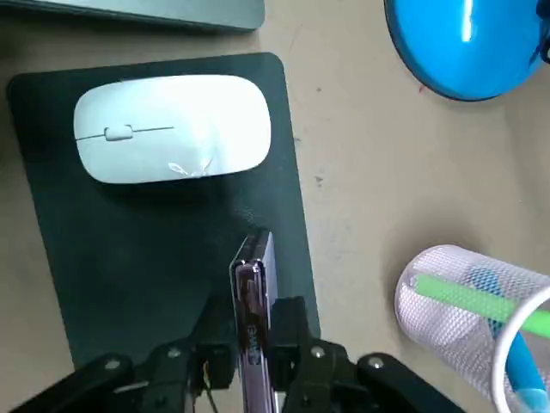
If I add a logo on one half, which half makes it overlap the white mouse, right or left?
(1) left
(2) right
1
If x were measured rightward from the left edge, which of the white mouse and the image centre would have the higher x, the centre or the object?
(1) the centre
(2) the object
1
